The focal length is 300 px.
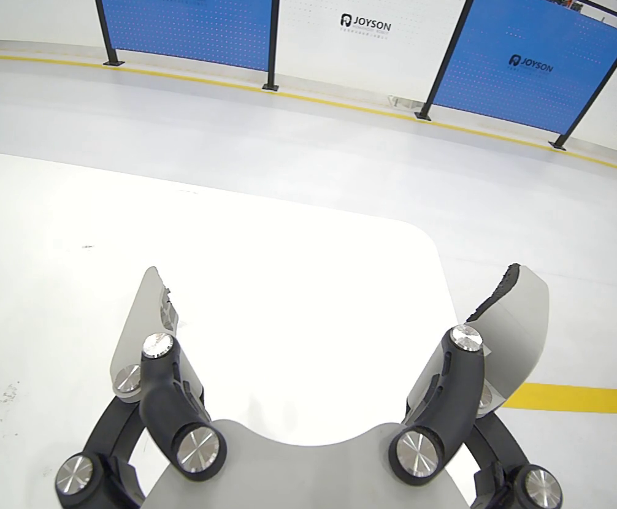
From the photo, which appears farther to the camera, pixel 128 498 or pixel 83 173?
pixel 83 173

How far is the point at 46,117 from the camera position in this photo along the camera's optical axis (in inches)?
71.00

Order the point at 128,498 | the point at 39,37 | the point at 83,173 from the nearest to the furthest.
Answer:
the point at 128,498, the point at 83,173, the point at 39,37

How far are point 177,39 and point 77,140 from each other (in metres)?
1.334

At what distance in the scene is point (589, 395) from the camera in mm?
1078

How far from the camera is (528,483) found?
0.067m

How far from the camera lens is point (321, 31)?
7.402 feet

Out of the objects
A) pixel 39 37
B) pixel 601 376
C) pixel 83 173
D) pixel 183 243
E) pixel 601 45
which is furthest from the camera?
pixel 39 37

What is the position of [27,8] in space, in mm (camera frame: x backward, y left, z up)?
(-2244, 2362, 2069)

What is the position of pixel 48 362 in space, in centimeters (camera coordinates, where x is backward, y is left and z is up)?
(-24.7, 22.3, -9.3)

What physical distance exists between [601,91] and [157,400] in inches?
153.36

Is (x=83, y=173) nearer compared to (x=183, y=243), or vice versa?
(x=183, y=243)

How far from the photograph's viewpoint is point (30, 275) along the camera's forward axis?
11.86 inches

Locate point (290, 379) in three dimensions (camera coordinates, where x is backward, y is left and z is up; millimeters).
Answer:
(-264, 21, -114)

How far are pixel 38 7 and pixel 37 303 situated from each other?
11.482 ft

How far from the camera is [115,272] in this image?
0.318 meters

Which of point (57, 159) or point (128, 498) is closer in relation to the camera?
point (128, 498)

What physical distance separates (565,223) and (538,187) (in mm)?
407

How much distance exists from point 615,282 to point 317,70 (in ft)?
8.520

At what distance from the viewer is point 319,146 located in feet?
6.505

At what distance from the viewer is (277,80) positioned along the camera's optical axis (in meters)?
2.558

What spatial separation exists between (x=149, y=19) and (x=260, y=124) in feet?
4.436

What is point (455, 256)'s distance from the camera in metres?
1.447
